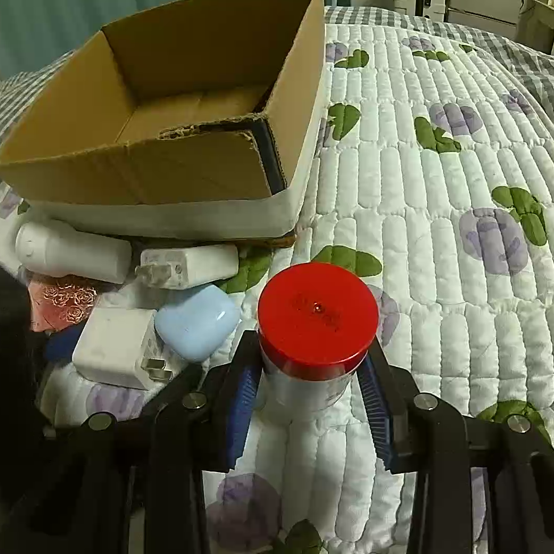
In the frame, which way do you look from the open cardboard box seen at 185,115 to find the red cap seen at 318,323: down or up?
Down
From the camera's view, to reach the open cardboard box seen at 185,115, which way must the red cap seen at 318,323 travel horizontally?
Left
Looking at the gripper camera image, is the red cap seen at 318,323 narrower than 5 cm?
Yes
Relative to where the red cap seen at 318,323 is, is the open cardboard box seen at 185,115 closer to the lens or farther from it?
Farther
